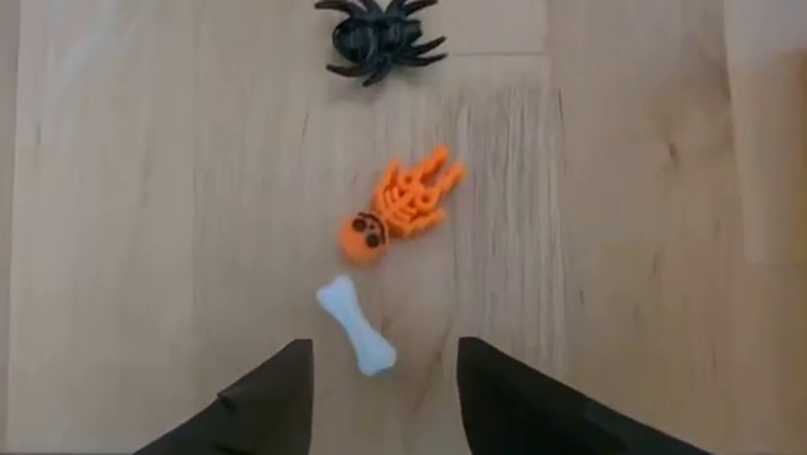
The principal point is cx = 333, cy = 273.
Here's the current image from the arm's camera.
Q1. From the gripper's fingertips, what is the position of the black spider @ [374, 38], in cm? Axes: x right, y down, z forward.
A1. [-0.1, -8.0, 1.8]

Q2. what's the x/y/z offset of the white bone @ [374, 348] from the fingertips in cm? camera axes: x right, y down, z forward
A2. [-0.1, 0.1, 1.7]

